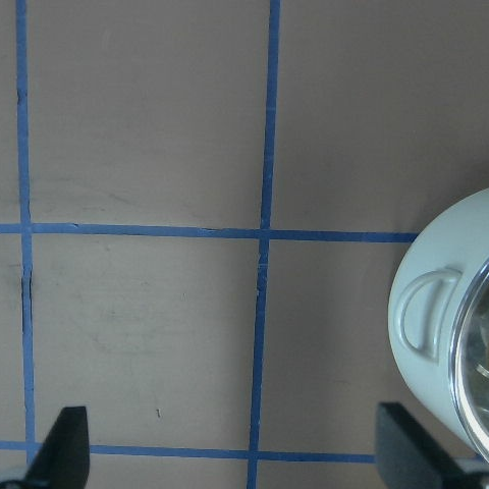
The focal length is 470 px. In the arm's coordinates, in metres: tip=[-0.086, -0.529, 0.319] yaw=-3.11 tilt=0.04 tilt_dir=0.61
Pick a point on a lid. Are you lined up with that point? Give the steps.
Lid: at (475, 392)
Going straight down, the gripper lands at: (214, 263)
Error right in the image ≈ 0.196 m
Error up in the image ≈ -0.080 m
Image right, in the arm's axes = (cos(yaw), sin(yaw)) = (cos(-3.11), sin(-3.11)) = (-1.000, -0.032)
Image up, in the arm's axes = (-sin(yaw), cos(yaw)) = (0.032, -1.000)
Move = error right × image right + error up × image up = 0.196 × (-1.000, -0.032) + (-0.080) × (0.032, -1.000) = (-0.199, 0.074) m
New position = tip + move = (-0.086, -0.529) + (-0.199, 0.074) = (-0.285, -0.455) m
Distance to move = √((-0.199)² + 0.074²) = 0.212 m
Lined up (within 0.02 m)? 0.212 ≥ 0.02, so no
